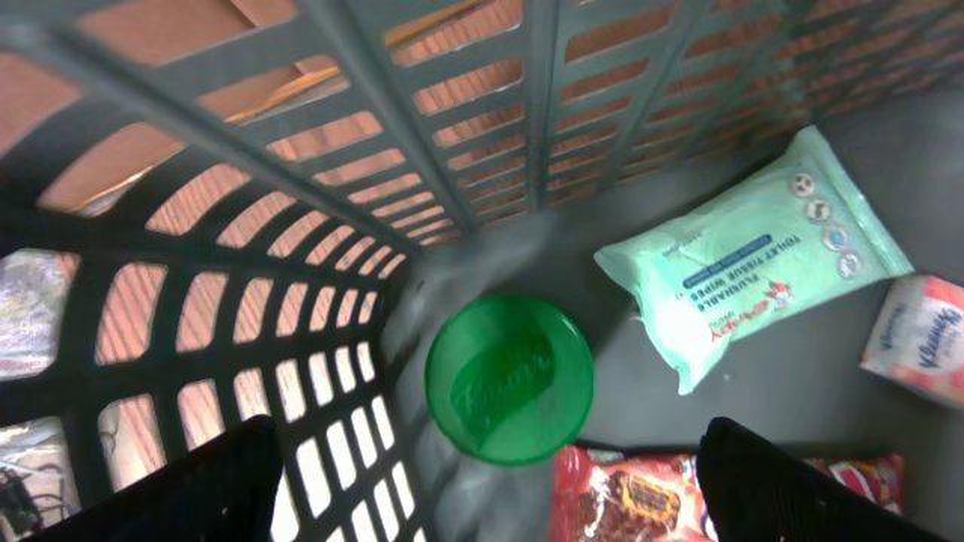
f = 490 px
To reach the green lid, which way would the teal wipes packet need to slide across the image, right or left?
Left
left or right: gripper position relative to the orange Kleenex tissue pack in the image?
Left
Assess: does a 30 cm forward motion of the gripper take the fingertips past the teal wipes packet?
Yes
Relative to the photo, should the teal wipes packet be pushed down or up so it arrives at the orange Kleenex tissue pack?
Down
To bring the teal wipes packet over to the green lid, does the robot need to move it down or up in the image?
Down
